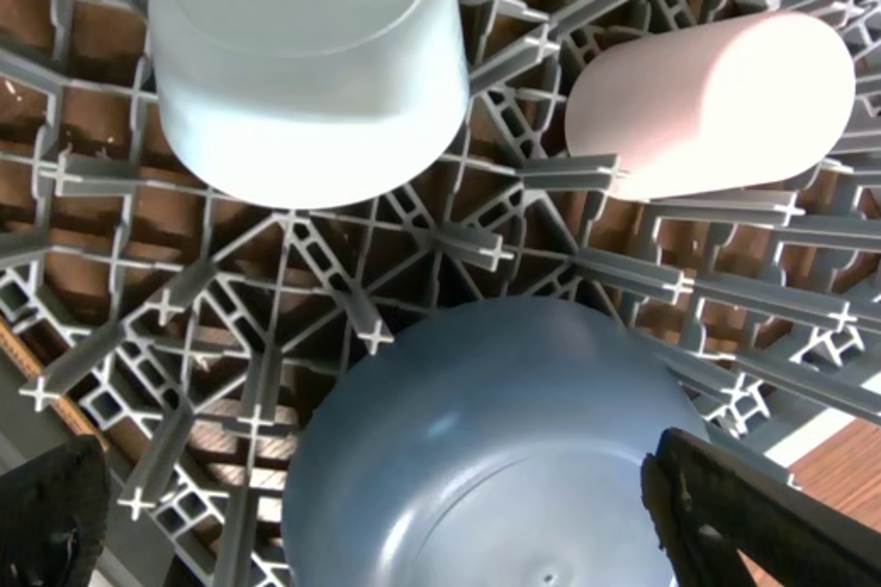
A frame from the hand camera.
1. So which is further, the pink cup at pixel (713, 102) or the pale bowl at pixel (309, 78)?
pink cup
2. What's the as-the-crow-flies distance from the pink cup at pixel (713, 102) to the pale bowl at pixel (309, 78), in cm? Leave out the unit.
13.7
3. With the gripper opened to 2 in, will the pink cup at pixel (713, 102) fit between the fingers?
Nope.
